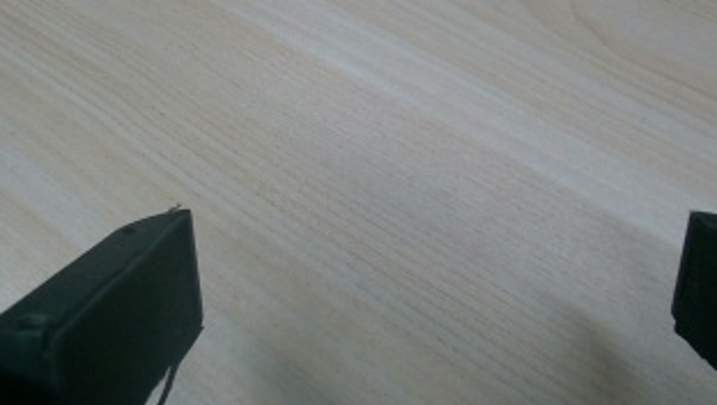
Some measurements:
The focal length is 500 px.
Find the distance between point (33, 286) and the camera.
It's about 13.1 centimeters away.
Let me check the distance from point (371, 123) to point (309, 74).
About 2.6 centimeters, straight-line.
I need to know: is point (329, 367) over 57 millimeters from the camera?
yes
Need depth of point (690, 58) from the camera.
14.1 centimeters or so.
